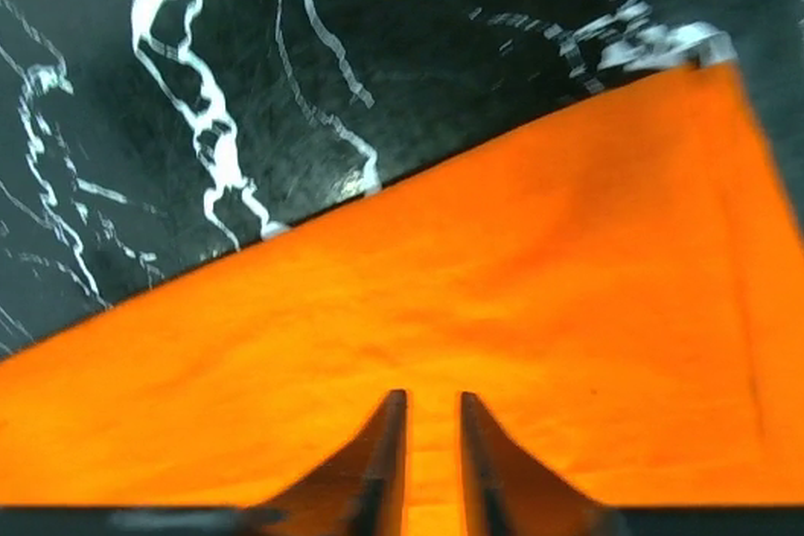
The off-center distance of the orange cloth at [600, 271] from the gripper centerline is 0.052 m to the right.
